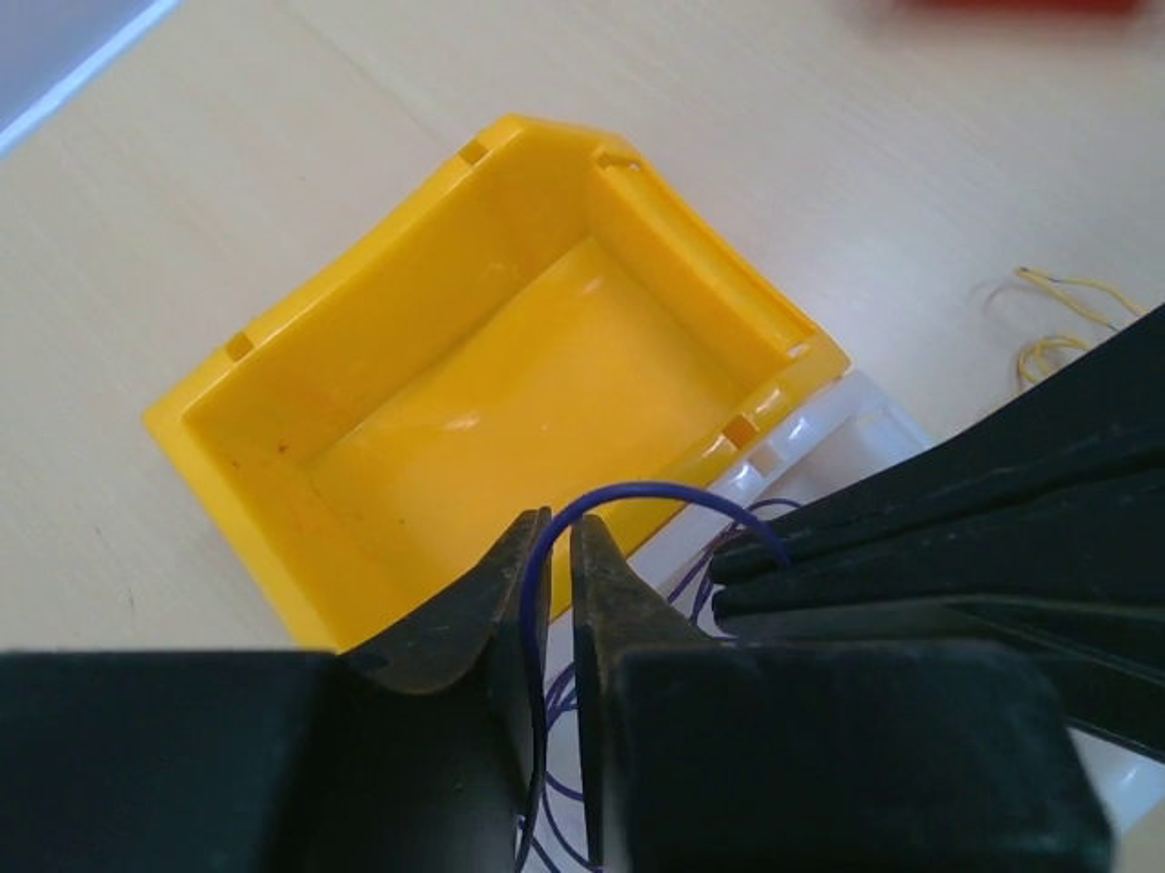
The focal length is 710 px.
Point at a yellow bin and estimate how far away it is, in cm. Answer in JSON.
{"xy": [539, 335], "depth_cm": 27.2}
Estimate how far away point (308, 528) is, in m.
0.22
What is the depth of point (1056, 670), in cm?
9.8
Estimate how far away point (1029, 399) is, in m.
0.08
